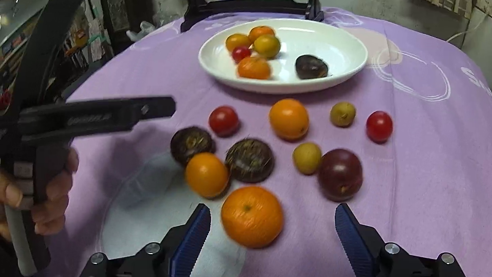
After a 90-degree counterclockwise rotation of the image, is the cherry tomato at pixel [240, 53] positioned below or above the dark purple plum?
below

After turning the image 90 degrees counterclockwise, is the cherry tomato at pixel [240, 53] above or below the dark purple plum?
below

